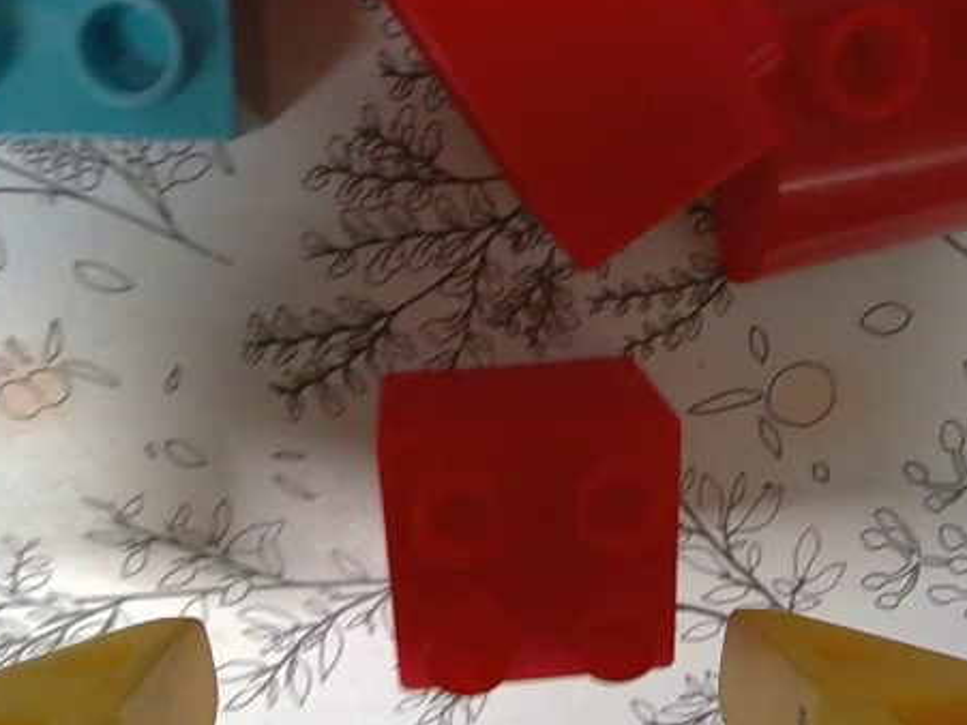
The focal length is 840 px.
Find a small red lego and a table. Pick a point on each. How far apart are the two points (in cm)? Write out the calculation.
Small red lego: pixel (526, 518), depth ≈ 8.6 cm
Table: pixel (196, 357), depth ≈ 10.0 cm
Gap across the image ≈ 4.1 cm
Depth gap = 10.0 - 8.6 = 1.4 cm
Straight-line distance = √(gap across the image² + depth gap²) = √(4.1² + 1.4²) = 4.3 cm
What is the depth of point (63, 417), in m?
0.101
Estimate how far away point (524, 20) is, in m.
0.062
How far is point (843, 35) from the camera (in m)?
0.070
